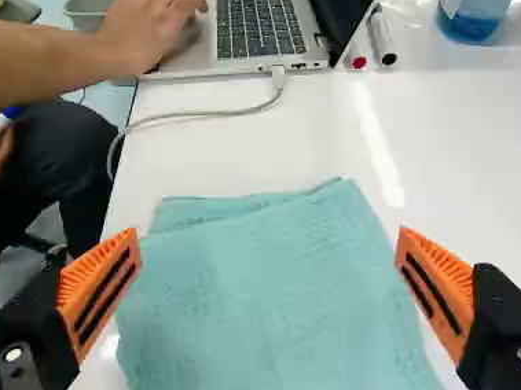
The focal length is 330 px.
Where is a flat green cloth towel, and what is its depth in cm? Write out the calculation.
Pixel: (271, 349)
Edge pixels: (119, 361), (419, 326)
Size in the image = √((419 - 119)² + (361 - 326)²) = 302 px
Real size ≈ 18.3 cm
Distance from the camera = focal length × real size / size in the image = 330 × 18.3 / 302 = 20.0 cm
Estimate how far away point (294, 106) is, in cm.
34.1
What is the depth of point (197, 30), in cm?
41.0
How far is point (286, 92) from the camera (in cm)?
35.4
